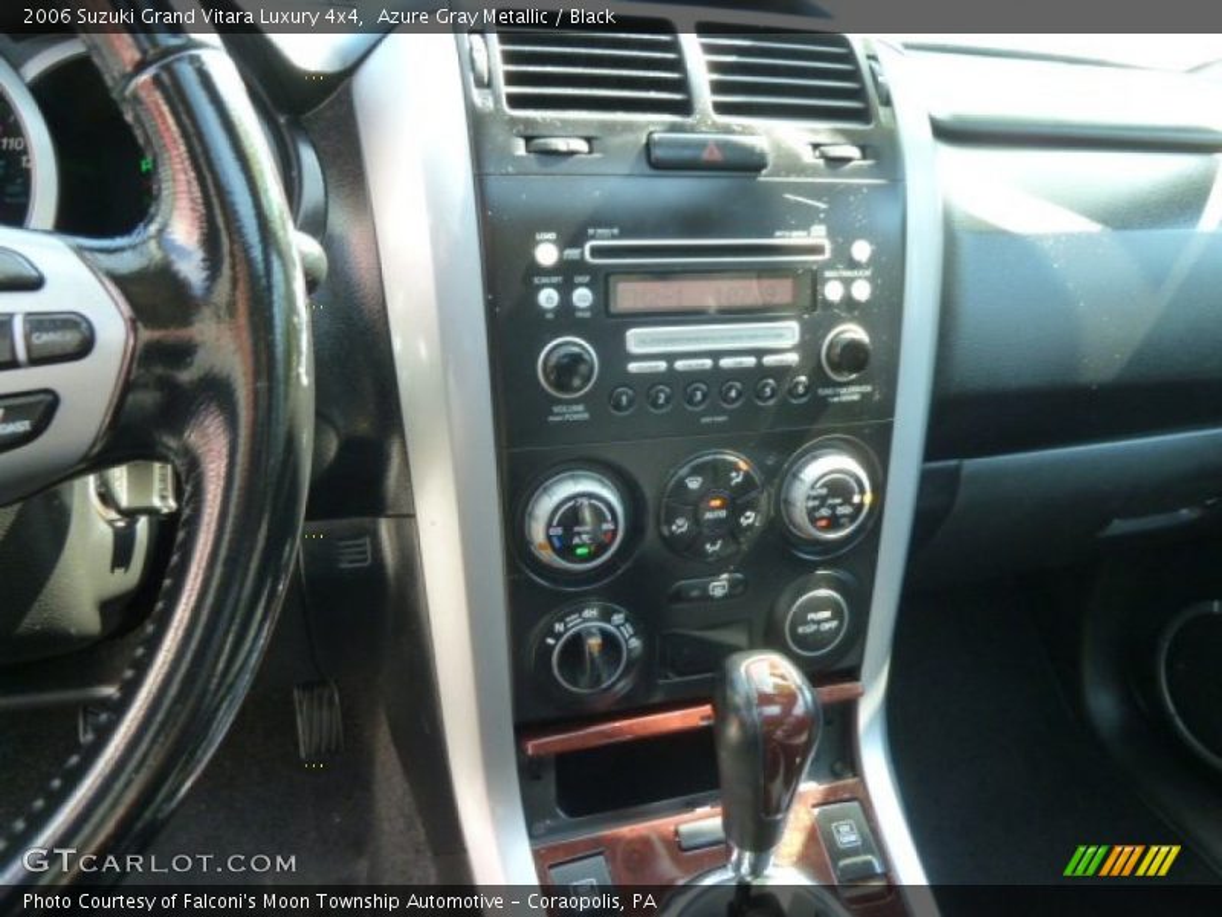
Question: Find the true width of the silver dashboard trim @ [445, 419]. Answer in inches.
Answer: 1.7 inches

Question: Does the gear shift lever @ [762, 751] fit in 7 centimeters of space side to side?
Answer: yes

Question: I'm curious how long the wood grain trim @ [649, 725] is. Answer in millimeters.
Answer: 203 millimeters

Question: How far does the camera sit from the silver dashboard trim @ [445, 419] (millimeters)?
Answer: 1059 millimeters

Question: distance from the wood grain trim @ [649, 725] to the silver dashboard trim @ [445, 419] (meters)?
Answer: 0.237 meters

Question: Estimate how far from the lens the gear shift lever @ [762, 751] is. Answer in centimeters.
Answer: 102.4 centimeters

